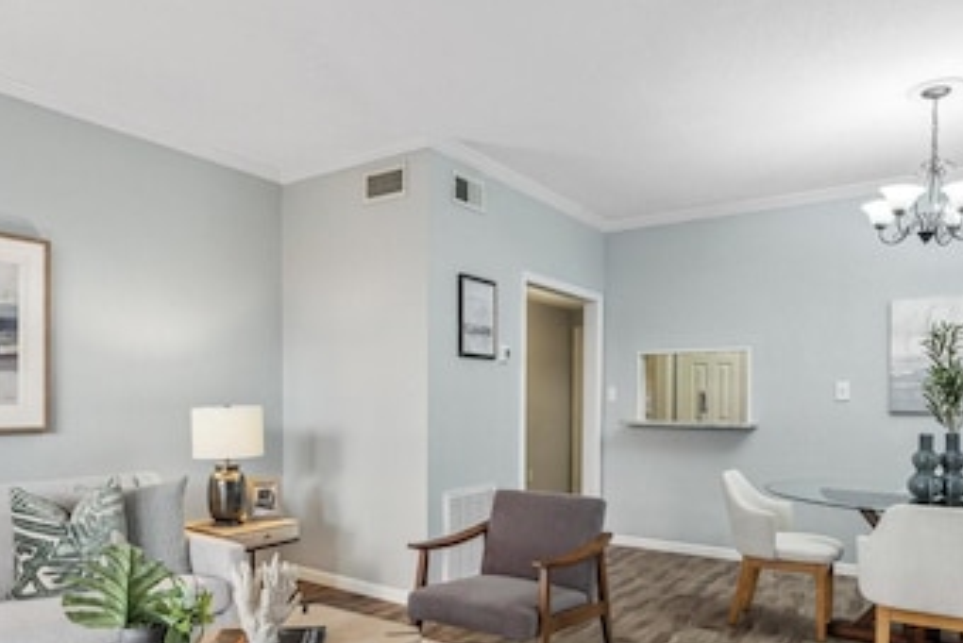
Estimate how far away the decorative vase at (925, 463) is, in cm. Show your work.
Opposite edges: (924, 432), (922, 504)
Actual size ≈ 32.3 cm
Size in the image = √((924 − 922)² + (504 − 432)²) = 72 px
Focal length ≈ 720 px
Distance from the camera = focal length × actual size / size in the image = 720 × 32.3 / 72 = 323.0 cm
